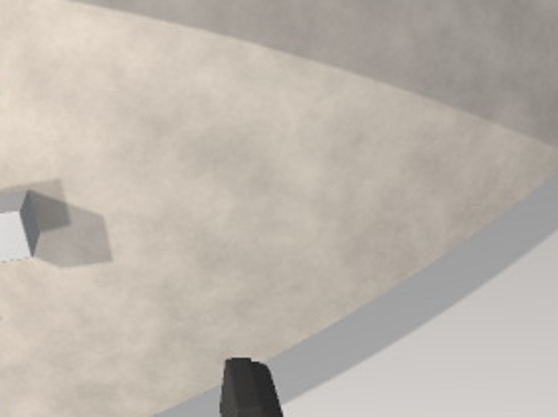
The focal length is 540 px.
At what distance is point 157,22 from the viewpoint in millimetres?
396

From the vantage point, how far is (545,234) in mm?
809

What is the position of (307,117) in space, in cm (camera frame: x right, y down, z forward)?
(2.6, -7.8, 46.6)

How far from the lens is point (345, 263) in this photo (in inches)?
21.46

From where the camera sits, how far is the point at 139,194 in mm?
454

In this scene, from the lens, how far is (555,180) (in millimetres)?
882

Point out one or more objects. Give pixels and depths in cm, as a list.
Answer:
- cube (4, 228): 38.9 cm

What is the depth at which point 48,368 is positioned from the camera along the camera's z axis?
511 mm

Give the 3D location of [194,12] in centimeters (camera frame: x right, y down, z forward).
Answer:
(-6.2, -15.3, 40.1)

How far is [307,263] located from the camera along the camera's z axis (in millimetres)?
532

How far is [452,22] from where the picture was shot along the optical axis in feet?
1.528
